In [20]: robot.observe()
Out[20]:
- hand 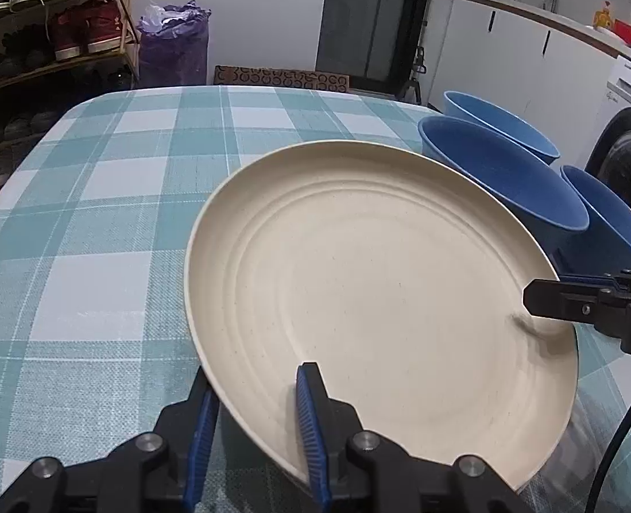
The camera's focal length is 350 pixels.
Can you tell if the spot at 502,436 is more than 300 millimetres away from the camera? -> No
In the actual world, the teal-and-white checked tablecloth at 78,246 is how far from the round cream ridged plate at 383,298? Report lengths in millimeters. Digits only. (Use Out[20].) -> 213
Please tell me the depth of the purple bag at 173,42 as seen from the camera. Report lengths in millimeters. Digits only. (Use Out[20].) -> 723
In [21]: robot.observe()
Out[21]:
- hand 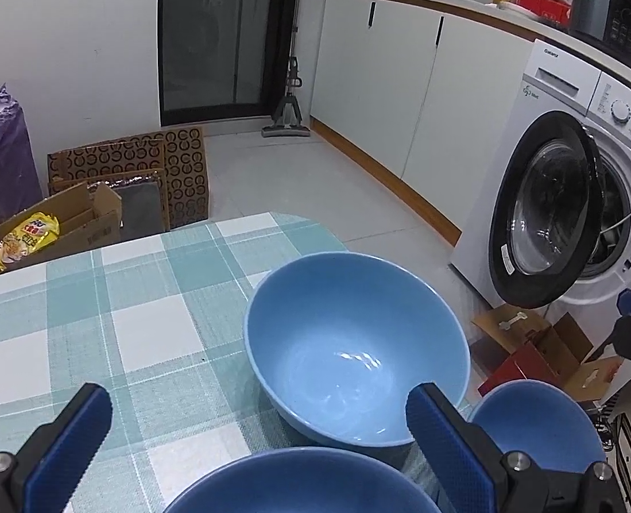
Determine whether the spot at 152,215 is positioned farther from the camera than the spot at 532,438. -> Yes
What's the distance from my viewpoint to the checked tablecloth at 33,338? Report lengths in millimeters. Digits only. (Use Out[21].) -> 258
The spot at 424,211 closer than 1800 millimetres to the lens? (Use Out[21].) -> Yes
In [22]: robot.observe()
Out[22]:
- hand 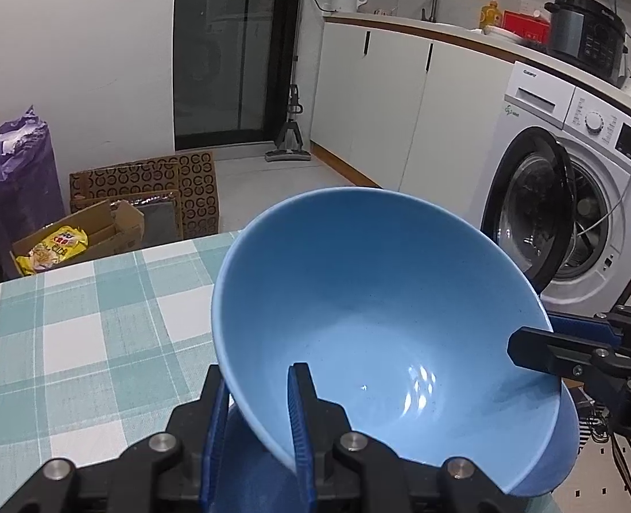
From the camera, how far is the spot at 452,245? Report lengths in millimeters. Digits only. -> 202
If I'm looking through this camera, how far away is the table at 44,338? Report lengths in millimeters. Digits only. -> 310
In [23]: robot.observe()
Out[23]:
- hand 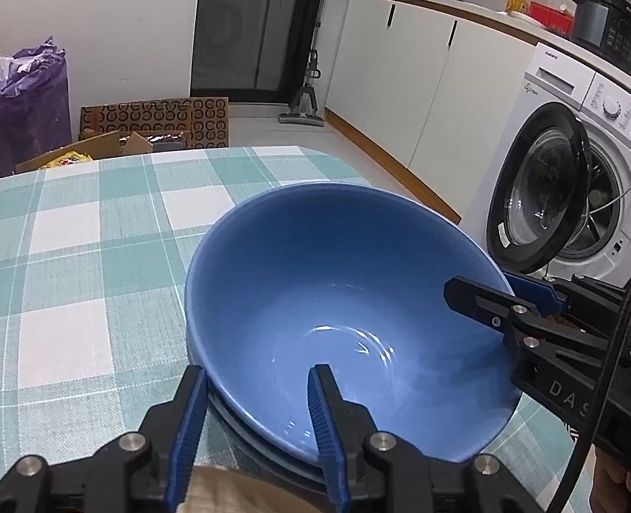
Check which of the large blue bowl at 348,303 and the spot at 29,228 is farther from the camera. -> spot at 29,228
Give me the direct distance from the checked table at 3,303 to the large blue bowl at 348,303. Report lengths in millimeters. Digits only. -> 284
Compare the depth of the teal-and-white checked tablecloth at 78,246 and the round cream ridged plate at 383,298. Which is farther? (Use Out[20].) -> teal-and-white checked tablecloth
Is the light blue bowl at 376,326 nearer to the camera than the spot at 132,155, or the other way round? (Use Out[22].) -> light blue bowl at 376,326
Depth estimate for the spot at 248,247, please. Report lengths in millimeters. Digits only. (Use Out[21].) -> 418
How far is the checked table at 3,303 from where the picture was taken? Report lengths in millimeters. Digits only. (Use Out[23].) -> 209
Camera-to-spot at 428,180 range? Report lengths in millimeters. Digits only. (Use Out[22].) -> 1409
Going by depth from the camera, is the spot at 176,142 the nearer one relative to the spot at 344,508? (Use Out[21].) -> No
